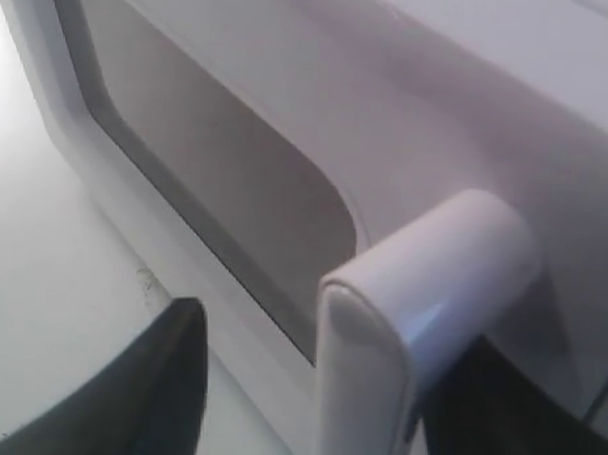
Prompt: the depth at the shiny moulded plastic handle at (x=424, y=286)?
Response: About 88 millimetres.

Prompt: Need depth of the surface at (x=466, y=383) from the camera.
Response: About 94 millimetres.

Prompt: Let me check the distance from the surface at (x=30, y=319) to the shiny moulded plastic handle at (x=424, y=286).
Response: About 310 millimetres.

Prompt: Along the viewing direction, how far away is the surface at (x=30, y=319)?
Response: About 350 millimetres.

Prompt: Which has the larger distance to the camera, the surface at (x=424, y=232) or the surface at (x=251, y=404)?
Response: The surface at (x=251, y=404).

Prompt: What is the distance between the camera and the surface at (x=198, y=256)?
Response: About 287 millimetres.

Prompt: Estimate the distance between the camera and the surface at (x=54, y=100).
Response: About 350 millimetres.

